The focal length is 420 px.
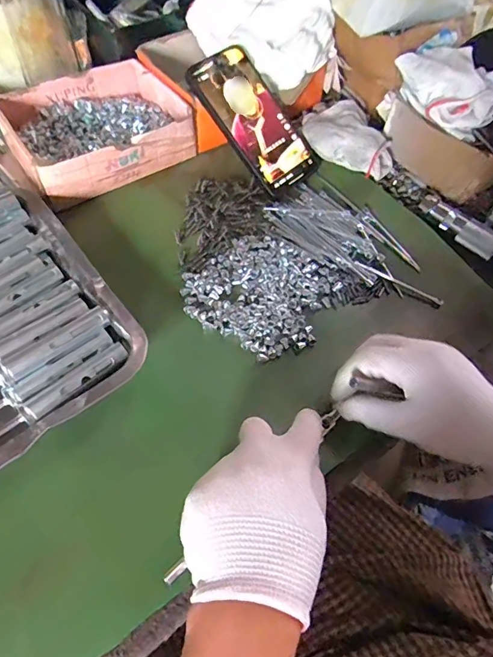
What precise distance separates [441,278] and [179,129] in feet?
1.006

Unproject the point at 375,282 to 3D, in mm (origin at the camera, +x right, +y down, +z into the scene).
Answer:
(123, -44, 408)

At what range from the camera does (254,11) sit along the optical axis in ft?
1.564

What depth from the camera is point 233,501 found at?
0.780ft

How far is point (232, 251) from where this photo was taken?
0.420m

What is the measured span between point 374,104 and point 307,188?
0.469 ft

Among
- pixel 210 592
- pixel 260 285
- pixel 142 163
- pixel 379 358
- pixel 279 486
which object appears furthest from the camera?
pixel 142 163

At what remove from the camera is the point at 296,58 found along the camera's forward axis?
461mm

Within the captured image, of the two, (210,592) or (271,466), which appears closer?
(210,592)

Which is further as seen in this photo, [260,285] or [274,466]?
[260,285]

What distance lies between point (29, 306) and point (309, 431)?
244 millimetres

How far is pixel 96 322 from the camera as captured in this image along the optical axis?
0.339 m

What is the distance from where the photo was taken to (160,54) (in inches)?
19.70

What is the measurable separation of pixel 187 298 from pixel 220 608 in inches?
9.91

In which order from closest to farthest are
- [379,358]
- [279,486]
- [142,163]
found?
[279,486], [379,358], [142,163]

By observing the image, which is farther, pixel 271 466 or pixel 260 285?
pixel 260 285

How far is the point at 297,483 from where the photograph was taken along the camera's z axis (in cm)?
24.9

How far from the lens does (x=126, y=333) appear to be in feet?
1.115

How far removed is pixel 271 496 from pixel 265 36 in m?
0.468

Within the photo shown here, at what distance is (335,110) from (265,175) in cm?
13.3

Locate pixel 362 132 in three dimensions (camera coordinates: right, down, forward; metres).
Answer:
(0.123, -0.207, 0.456)

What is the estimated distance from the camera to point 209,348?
37.0cm

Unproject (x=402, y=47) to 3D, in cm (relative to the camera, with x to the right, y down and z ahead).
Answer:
(15.9, -28.6, 44.0)
